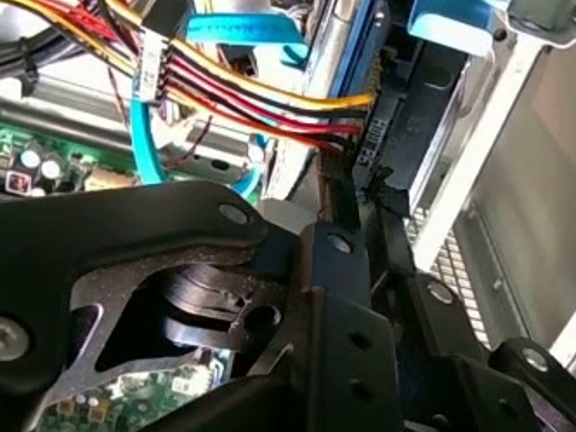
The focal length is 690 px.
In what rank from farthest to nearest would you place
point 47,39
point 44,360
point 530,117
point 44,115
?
point 44,115 → point 530,117 → point 47,39 → point 44,360

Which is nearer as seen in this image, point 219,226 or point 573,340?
point 219,226

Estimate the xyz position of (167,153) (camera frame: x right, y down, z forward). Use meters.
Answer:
(-0.056, -0.029, 0.323)

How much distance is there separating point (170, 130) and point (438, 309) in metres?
0.209

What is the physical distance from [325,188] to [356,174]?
1.4cm

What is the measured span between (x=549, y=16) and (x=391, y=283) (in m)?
0.067

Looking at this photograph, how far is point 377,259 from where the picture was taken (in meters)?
0.138

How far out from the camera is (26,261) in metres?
0.082

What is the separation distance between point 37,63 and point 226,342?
177 millimetres

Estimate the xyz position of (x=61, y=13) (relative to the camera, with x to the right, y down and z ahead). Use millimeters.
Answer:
(-74, -66, 229)

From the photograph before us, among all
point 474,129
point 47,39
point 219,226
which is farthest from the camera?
point 47,39

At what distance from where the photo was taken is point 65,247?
8.8cm

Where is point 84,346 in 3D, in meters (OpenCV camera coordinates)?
(-0.028, 0.018, 0.094)

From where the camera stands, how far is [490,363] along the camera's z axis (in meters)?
0.118

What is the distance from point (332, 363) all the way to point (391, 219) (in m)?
0.069

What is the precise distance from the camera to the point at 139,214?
0.101 m

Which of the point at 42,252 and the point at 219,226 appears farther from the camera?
the point at 219,226

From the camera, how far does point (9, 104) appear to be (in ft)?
1.044

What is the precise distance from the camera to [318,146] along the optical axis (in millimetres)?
163

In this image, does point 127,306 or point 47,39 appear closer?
point 127,306

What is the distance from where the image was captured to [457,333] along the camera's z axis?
11.7 cm

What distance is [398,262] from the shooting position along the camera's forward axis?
135 mm

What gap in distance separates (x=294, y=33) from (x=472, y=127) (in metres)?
0.065
